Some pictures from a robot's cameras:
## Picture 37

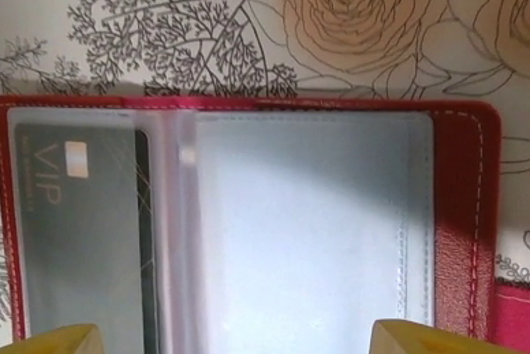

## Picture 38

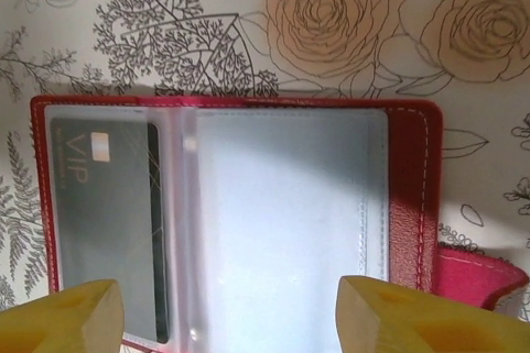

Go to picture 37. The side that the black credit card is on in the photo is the left.
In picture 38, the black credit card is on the left.
